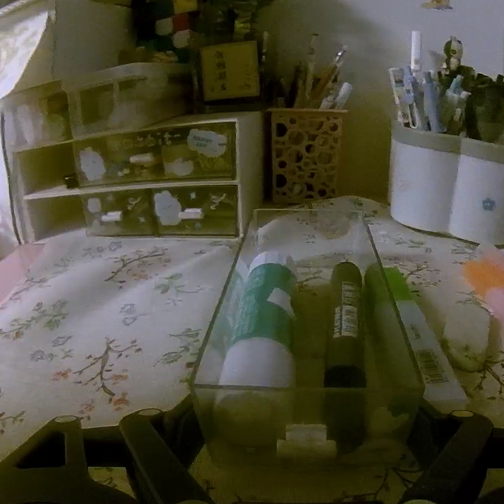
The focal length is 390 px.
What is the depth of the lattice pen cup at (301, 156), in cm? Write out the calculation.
Actual size ≈ 6.6 cm
Opposite edges: (271, 156), (340, 156)
Apparent size = 340 − 271 = 69 px
Depth = focal length × actual size ÷ apparent size = 390 × 6.6 ÷ 69 = 37.3 cm
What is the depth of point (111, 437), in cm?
8.0
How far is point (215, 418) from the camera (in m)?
0.112
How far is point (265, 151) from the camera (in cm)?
35.8
